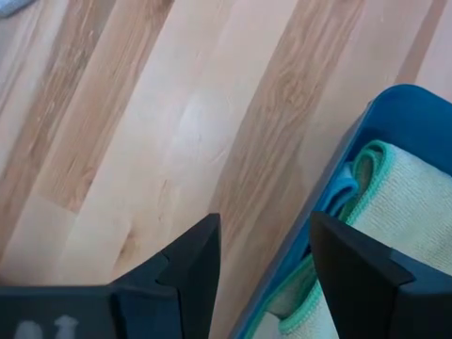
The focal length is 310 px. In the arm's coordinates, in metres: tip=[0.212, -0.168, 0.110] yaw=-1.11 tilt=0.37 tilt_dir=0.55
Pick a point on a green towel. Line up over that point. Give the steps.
Green towel: at (421, 217)
Spot straight below the gripper: (255, 200)
Offset right in the image ~ 0.093 m
Offset up in the image ~ -0.005 m
Image right, in the arm's axes = (cos(yaw), sin(yaw)) = (cos(-1.11), sin(-1.11)) = (0.445, -0.896)
Image up, in the arm's axes = (-sin(yaw), cos(yaw)) = (0.896, 0.445)
Move = offset right * image right + offset up * image up = 0.093 * (0.445, -0.896) + (-0.005) * (0.896, 0.445) = (0.037, -0.086) m
Target = tip + move = (0.212, -0.168) + (0.037, -0.086) = (0.249, -0.254) m
Length of the move = sqrt(0.037**2 + (-0.086)**2) = 0.094 m
Lined up before moving (within 0.02 m)? 0.094 >= 0.02, so no
